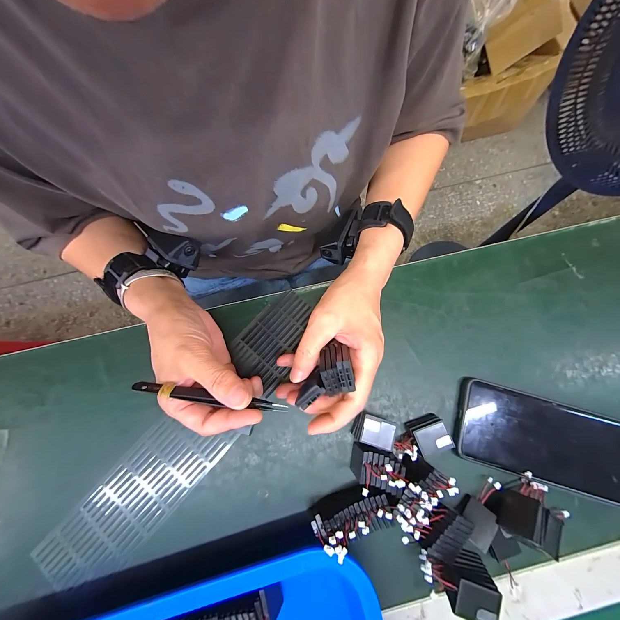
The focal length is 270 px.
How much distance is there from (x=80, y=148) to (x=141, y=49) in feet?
0.29

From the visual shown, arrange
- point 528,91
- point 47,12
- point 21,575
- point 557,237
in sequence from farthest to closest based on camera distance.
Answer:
point 528,91 → point 557,237 → point 21,575 → point 47,12

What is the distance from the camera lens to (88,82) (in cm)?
15.7

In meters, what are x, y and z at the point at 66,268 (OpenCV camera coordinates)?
(-0.956, -0.162, 1.033)

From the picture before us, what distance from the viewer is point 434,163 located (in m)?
0.30

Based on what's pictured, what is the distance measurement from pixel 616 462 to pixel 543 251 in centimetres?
21.7

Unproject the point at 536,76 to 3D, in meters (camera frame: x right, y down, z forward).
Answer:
(0.746, -0.769, 0.884)

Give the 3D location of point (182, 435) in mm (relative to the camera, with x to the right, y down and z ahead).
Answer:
(-127, 125, 261)

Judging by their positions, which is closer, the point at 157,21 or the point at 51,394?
the point at 157,21

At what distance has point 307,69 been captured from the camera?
17.9 cm

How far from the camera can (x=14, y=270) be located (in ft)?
3.46

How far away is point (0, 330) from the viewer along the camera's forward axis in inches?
38.50

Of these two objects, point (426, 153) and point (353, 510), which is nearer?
point (353, 510)

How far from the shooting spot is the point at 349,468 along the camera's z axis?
25.4 cm

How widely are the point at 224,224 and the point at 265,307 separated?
96 millimetres

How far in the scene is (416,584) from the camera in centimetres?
23.5

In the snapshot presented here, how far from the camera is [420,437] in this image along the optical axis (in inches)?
9.69

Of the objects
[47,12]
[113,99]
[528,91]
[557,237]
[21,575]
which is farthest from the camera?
[528,91]

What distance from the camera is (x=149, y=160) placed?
20.3 centimetres

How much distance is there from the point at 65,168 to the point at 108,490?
0.929ft

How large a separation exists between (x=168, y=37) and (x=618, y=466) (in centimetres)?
47.1

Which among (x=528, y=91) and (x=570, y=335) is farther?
(x=528, y=91)

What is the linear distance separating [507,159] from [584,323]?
1191 millimetres
